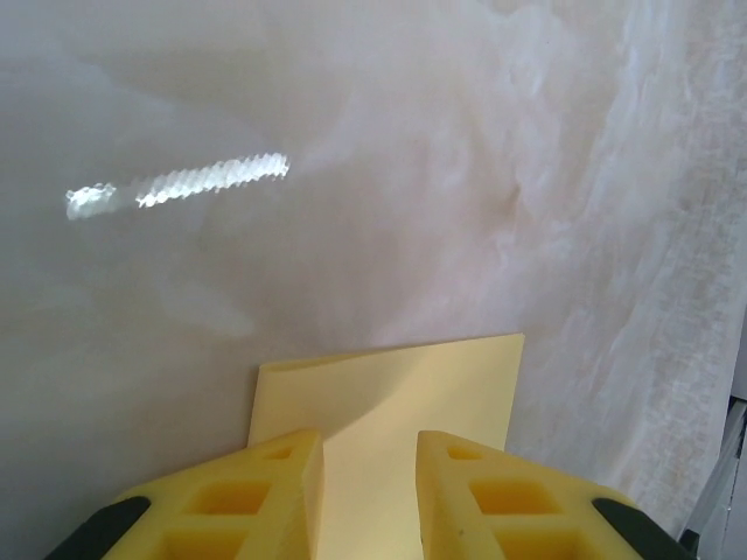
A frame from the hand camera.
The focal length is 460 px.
Relative to the gripper's fingertips, the paper @ (369, 403) is positioned 0.0 centimeters left, 0.4 centimeters up and 1.0 centimeters forward.
